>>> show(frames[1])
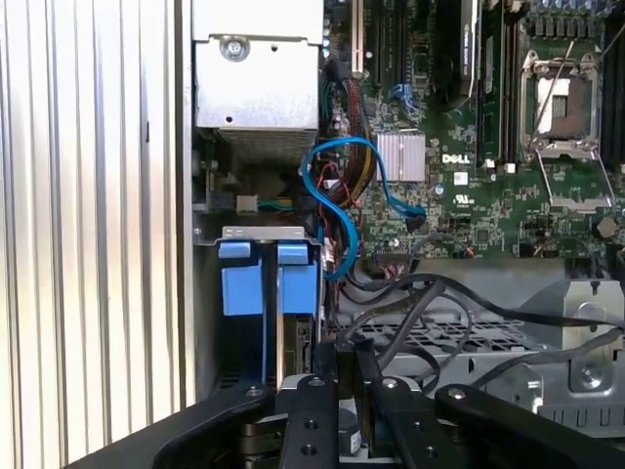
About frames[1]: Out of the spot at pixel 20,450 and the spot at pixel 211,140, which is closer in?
spot at pixel 211,140
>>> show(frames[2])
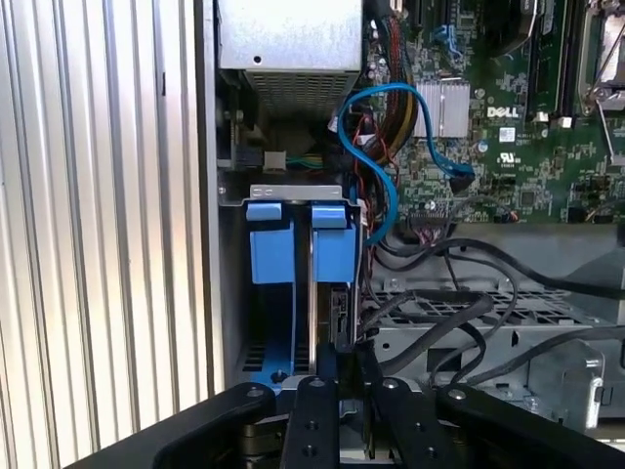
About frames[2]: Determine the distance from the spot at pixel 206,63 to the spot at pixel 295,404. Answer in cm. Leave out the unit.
13.8
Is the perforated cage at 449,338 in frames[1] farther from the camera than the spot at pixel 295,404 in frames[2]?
yep
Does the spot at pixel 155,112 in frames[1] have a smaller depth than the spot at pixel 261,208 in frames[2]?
nope
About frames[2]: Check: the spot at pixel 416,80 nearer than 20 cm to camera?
nope
